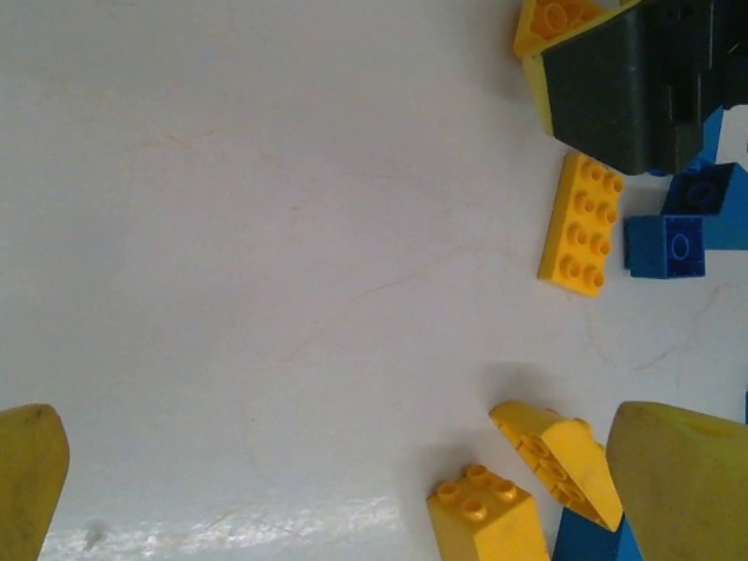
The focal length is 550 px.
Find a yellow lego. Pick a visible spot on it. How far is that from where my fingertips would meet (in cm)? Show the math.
Where the fingertips would meet: at (336, 432), depth ≈ 9.4 cm
Yellow lego: at (557, 445), depth ≈ 22.1 cm
Forward = object depth - fingertip depth = 22.1 - 9.4 = 12.7 cm
Right of the fingertips ≈ 9.3 cm
Down from the fingertips ≈ 5.3 cm
Distance = √(forward² + right² + down²) = √(12.7² + 9.3² + 5.3²) = 16.6 cm
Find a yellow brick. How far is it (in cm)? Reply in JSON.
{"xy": [585, 206], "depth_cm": 26.0}
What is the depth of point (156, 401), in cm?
18.7
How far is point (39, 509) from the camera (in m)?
0.087
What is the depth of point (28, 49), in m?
0.173
